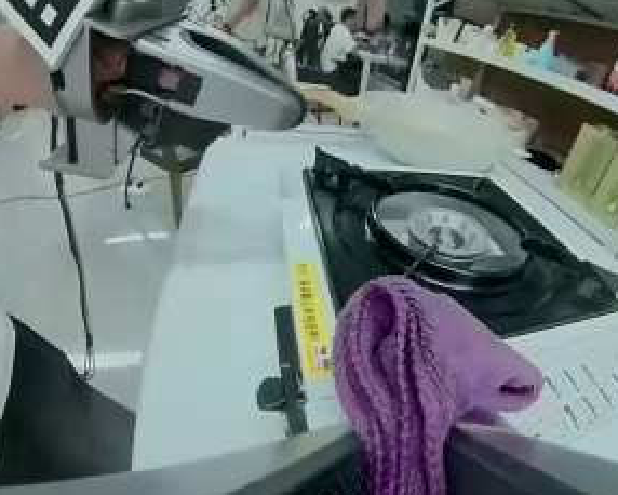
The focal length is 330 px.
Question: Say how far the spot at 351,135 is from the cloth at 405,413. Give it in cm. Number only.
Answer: 65.3

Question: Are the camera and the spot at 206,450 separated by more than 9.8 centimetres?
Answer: Yep.

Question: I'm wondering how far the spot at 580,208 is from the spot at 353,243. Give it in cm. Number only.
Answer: 122.9

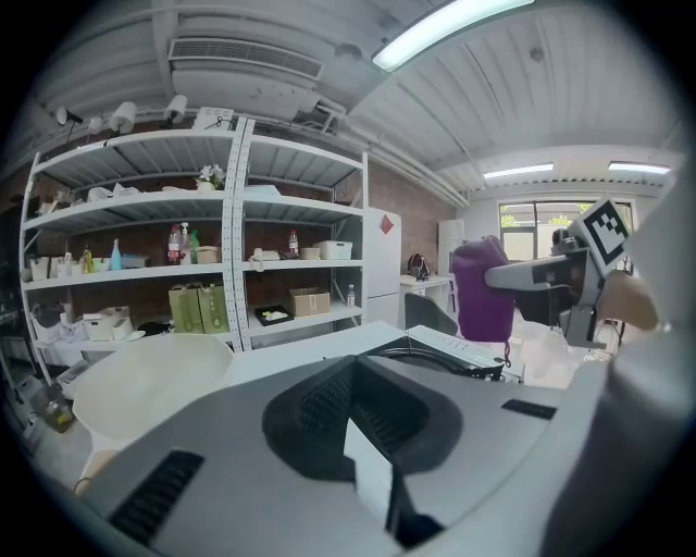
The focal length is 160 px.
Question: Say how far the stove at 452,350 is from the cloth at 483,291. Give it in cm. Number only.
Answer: 15.7

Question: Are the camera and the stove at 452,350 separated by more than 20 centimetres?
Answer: Yep.

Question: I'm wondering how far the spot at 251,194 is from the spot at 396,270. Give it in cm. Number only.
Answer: 146.8

